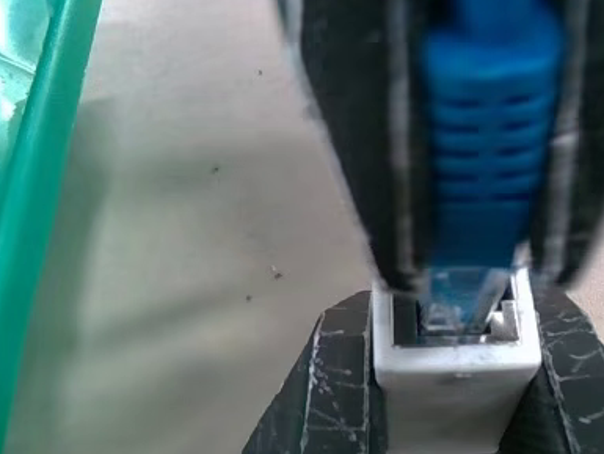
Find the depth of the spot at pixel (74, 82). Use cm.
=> About 13.3 centimetres.
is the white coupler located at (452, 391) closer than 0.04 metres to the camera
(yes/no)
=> no
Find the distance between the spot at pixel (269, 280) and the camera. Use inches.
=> Looks like 4.5 inches.
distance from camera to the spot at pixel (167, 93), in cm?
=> I'd estimate 15.4 centimetres.
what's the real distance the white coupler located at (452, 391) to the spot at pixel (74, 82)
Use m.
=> Somewhere around 0.101 metres.
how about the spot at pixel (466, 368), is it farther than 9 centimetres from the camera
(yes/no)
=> no
